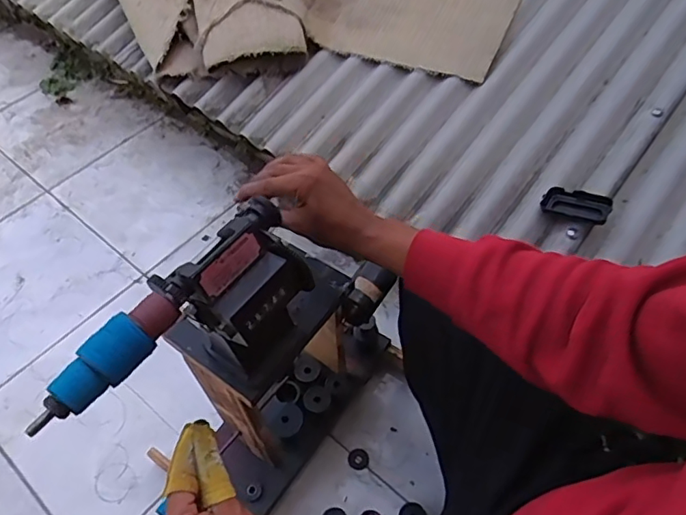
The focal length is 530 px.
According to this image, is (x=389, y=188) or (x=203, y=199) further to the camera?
(x=203, y=199)

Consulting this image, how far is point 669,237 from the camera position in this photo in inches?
36.09

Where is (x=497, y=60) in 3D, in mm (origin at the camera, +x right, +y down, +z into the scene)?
(324, -413, 1128)

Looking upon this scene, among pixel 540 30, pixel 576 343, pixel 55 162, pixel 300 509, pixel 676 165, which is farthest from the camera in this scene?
pixel 55 162

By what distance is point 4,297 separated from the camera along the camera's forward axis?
3.768 feet

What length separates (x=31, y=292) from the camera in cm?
115.4

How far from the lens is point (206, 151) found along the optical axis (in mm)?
1407

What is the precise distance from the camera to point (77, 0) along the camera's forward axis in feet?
4.600

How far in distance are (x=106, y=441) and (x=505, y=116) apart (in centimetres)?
97.7

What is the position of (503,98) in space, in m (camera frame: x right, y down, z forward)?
(0.325, -0.322, 1.092)

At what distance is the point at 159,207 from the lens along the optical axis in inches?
50.58

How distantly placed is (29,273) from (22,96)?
67.7cm

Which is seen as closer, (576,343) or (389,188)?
(576,343)

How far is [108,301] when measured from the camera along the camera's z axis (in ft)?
3.715

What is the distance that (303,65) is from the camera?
120.5cm

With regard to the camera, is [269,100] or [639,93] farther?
[269,100]

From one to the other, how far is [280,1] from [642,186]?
2.740 feet

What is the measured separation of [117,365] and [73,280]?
83.7 centimetres

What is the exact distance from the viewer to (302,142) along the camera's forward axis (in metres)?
1.156

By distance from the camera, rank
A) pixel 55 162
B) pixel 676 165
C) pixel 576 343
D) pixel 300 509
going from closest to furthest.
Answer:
pixel 576 343
pixel 300 509
pixel 676 165
pixel 55 162

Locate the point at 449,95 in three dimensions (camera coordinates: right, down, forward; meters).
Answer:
(0.222, -0.337, 1.119)

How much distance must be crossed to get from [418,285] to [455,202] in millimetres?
474

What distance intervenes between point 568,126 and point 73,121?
1.281m
